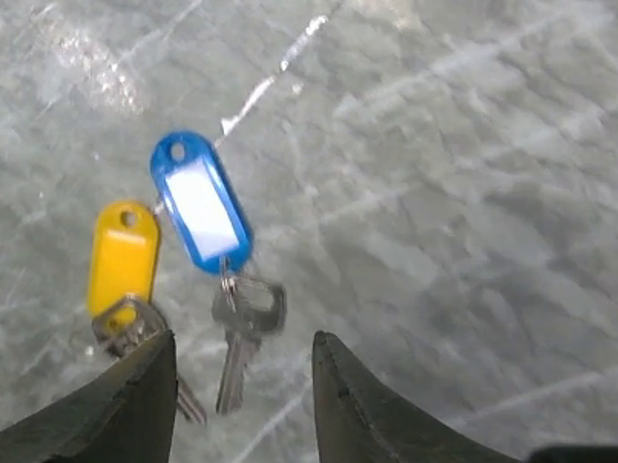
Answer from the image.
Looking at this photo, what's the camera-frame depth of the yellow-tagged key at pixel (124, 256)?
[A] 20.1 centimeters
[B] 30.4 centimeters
A

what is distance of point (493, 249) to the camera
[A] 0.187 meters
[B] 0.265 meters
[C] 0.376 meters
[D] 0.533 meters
A

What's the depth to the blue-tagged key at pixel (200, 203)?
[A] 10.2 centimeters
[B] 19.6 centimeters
B

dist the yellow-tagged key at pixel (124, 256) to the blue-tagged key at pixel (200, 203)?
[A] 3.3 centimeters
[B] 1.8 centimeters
A

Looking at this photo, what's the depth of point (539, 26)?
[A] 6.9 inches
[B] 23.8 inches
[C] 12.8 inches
A

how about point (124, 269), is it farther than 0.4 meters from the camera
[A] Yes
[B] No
B

